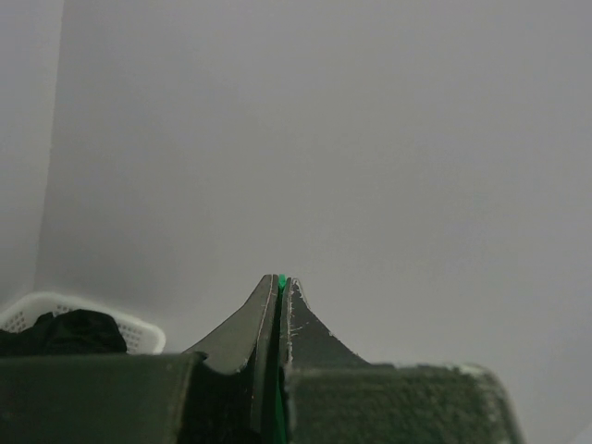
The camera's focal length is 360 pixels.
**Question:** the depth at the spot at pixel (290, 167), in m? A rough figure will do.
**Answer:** 0.56

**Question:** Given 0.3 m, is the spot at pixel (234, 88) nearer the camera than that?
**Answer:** no

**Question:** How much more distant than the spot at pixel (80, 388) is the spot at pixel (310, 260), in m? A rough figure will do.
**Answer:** 0.60

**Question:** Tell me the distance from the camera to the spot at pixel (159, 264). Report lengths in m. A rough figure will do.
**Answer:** 0.64

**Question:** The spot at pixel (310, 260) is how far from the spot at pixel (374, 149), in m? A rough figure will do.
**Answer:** 0.22

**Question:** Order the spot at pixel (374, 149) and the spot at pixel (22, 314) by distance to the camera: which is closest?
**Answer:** spot at pixel (374, 149)

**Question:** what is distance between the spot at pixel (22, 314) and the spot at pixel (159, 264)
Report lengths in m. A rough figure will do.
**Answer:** 0.25

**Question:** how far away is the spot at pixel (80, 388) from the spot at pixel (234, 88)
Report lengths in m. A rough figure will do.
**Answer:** 0.53

